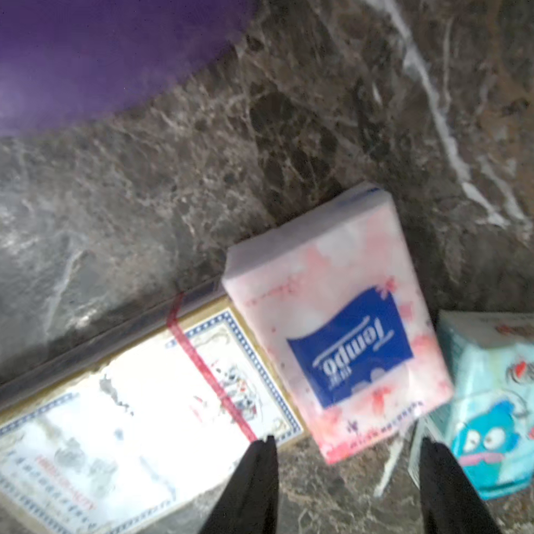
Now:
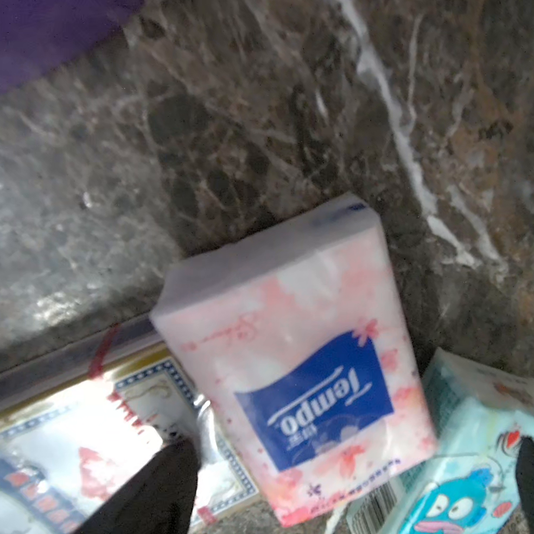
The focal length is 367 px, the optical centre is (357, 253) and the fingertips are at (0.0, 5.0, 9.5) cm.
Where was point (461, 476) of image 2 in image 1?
[483, 412]
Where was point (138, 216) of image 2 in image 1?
[240, 189]
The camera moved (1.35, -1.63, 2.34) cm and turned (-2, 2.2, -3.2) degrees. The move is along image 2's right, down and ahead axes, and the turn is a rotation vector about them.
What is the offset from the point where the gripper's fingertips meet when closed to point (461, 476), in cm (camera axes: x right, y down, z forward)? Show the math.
In image 1: (483, 412)
Lens distortion: small
Corrected for the turn = (483, 412) rotated by (2, -2.2, 3.2) degrees = (457, 401)
Disparity in y = 401 - 476 = -75 px
Pixels from centre = 401 - 253 = 148 px
Depth = (focal length · move down - pixels from centre · move ahead) / disparity = (367 · (-1.63) - 148 · 2.34) / (-75) = (-598.21 - 346.32) / (-75) = -944.53 / (-75) = 12.6 cm
Right of the camera ≈ 3.6 cm
Down from the camera ≈ 7.2 cm
From the fingertips = (right, down, depth) - fingertips = (3.6, 7.2, 12.6) - (0.0, 5.0, 9.5) = (3.6, 2.2, 3.1) cm
Would the fingertips close on that exact spot? no
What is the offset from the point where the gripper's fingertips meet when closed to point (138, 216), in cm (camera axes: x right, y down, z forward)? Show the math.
In image 1: (240, 189)
Lens distortion: small
Corrected for the turn = (240, 189) rotated by (2, -2.2, 3.2) degrees = (228, 168)
Disparity in x = 228 - 138 = 90 px
Pixels from centre = 228 - 357 = -129 px
Depth = (focal length · move right - pixels from centre · move ahead) / disparity = (367 · 1.35 - (-129) · 2.34) / 90 = (495.45 - (-301.86)) / 90 = 797.31 / 90 = 8.9 cm
Right of the camera = (x - centre x) · depth / focal length = (138 - 357) · 8.9 / 367 = -5.3 cm
Down from the camera = (y - centre y) · depth / focal length = (216 - 253) · 8.9 / 367 = -0.9 cm
From the fingertips = (right, down, depth) - fingertips = (-5.3, -0.9, 8.9) - (0.0, 5.0, 9.5) = (-5.3, -5.9, -0.6) cm
Would the fingertips close on that exact spot? no
